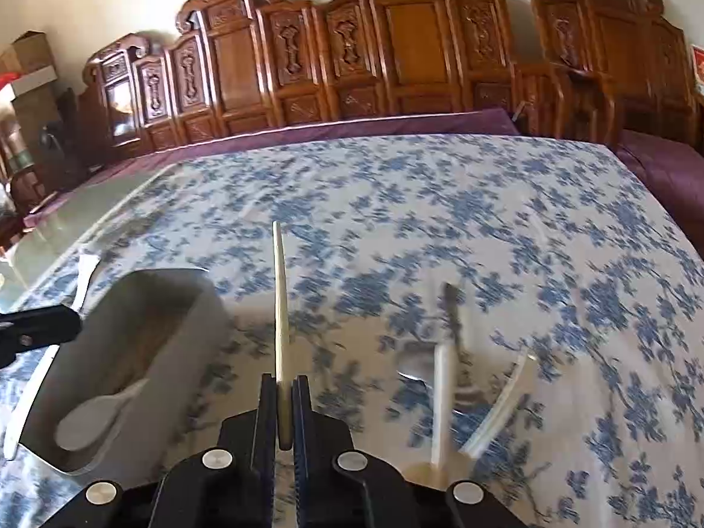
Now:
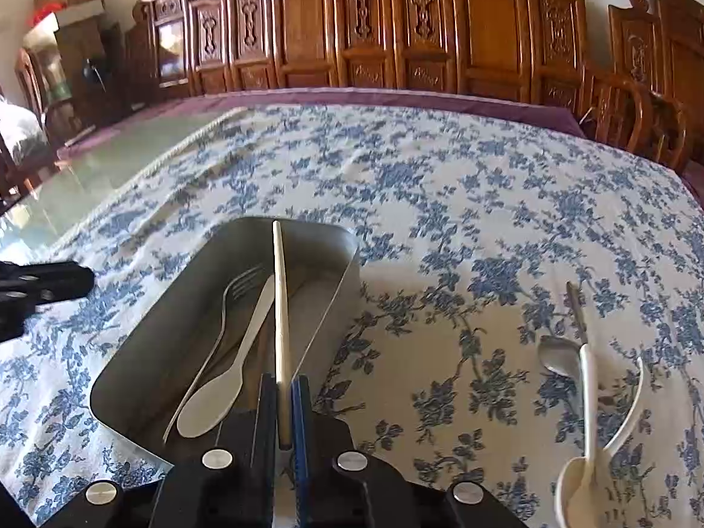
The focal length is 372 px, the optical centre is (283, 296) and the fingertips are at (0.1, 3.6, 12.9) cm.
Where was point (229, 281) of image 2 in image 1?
[128, 329]
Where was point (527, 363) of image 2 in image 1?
[383, 371]
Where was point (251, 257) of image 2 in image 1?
[144, 307]
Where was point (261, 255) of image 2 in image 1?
[150, 305]
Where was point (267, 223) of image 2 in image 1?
[152, 276]
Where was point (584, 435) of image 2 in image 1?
[434, 437]
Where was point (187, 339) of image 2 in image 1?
[92, 382]
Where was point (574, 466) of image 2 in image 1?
[416, 470]
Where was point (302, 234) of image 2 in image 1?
[179, 281]
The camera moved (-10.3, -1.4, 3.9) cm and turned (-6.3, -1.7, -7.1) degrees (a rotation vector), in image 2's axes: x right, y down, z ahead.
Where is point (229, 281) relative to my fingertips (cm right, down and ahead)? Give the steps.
Match in image 1: (128, 329)
Lens distortion: too large to triangulate
Depth by eye ~ 33.4 cm
Right of the camera = (x - centre x) * depth / focal length = (229 - 283) * 33.4 / 372 = -4.8 cm
Down from the camera = (y - centre y) * depth / focal length = (281 - 296) * 33.4 / 372 = -1.3 cm
Offset = (right, down, depth) - fingertips = (-4.8, -1.3, 33.4) - (0.1, 3.6, 12.9) = (-4.9, -4.9, 20.5) cm
Between the fingers? no
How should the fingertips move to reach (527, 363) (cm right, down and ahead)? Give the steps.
Match in image 1: (383, 371)
Lens distortion: too large to triangulate
Depth by eye ~ 22.6 cm
Right of the camera ~ 17.9 cm
Down from the camera ~ 4.9 cm
Offset = (right, down, depth) - fingertips = (17.9, 4.9, 22.6) - (0.1, 3.6, 12.9) = (17.8, 1.3, 9.7) cm
Between the fingers? no
